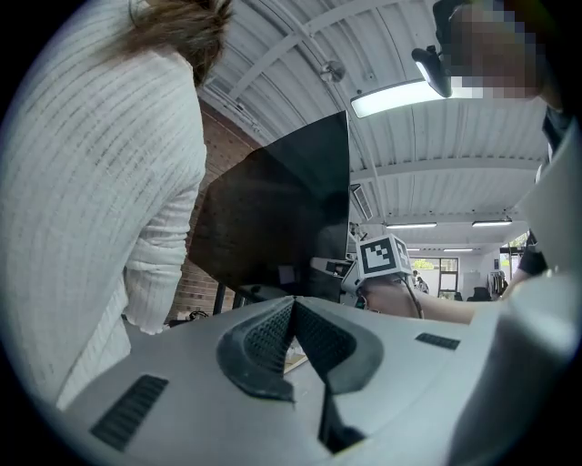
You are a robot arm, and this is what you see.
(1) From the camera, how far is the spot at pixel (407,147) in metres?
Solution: 1.35
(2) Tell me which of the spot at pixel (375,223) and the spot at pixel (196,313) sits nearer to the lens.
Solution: spot at pixel (196,313)
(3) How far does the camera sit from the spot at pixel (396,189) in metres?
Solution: 2.18
